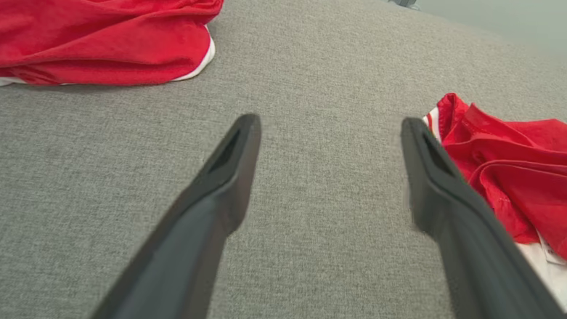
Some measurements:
ok so the spot at [464, 33] and the spot at [46, 141], which one is further away from the camera in this shot
the spot at [464, 33]
ok so the spot at [109, 123] and the spot at [508, 269], which one is further away from the camera in this shot
the spot at [109, 123]
How far does the camera sit from the spot at [126, 156]?
about 0.221 m
What distance is there between the spot at [286, 210] and the spot at [126, 156]?
about 0.101 m
What's the distance between the spot at [464, 33] and the spot at [508, 269]?
about 0.466 m
